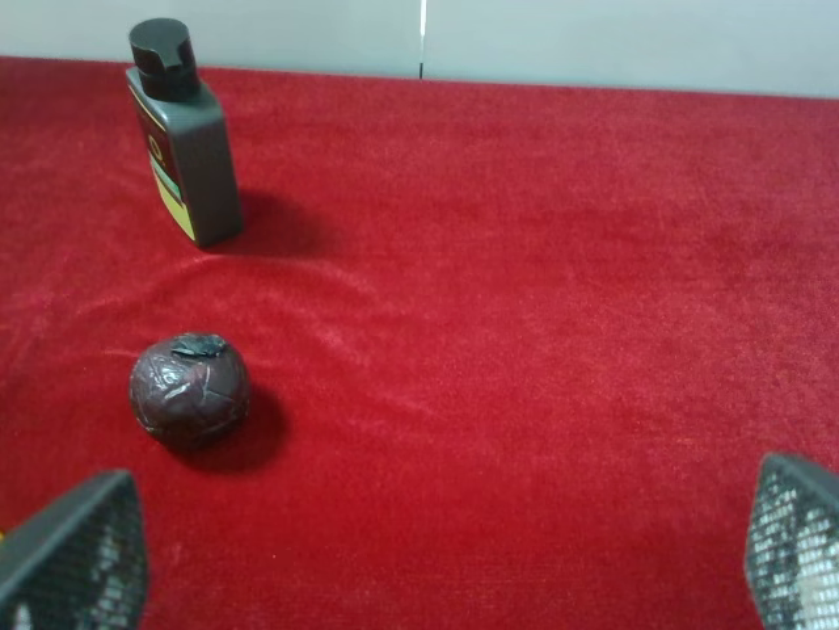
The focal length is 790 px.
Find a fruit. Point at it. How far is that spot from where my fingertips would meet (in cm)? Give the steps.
Where the fingertips would meet: pixel (447, 522), depth ~ 12.0 cm
Fruit: pixel (190, 383), depth ~ 38.5 cm
Forward = object depth - fingertip depth = 38.5 - 12.0 = 26.5 cm
Right of the fingertips ~ -11.4 cm
Down from the fingertips ~ 0.1 cm
Straight-line distance = sqrt(forward**2 + right**2 + down**2) = sqrt(26.5**2 + (-11.4)**2 + 0.1**2) = 28.8 cm
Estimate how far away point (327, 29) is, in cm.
65.7
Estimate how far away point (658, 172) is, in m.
0.584
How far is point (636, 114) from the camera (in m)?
0.630
